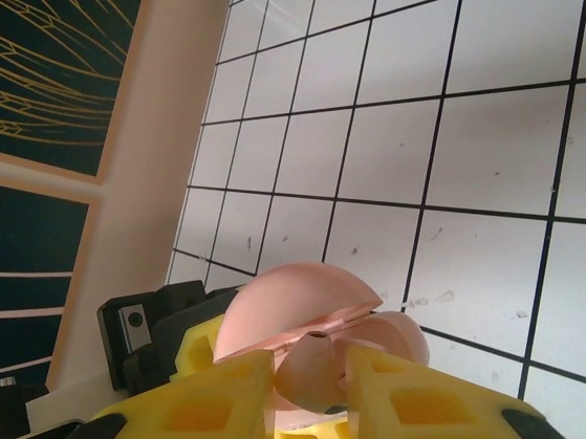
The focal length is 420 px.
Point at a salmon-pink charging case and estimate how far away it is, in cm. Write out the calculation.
Location: (304, 312)
Opposite edges: (272, 269), (345, 392)
Size in pixels = sqrt((345 - 272)^2 + (392 - 269)^2) = 143 px
Actual size ≈ 3.6 cm
Distance from the camera = focal length * actual size / size in pixels = 420 * 3.6 / 143 = 10.6 cm
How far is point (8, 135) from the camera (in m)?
0.547
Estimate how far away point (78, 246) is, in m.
0.616
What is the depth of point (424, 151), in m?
0.367
